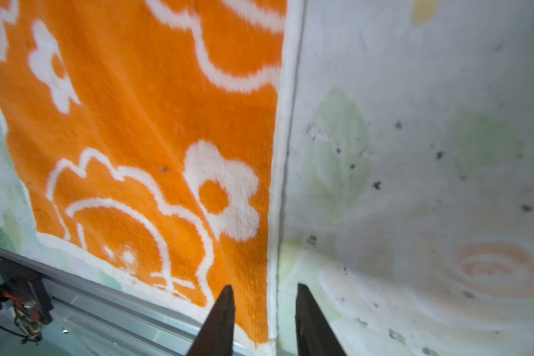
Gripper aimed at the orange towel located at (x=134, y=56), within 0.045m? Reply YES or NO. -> NO
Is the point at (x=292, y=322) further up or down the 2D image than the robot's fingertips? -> Down
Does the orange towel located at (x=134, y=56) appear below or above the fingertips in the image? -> Above
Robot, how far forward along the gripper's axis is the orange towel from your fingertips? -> Roughly 0.068m
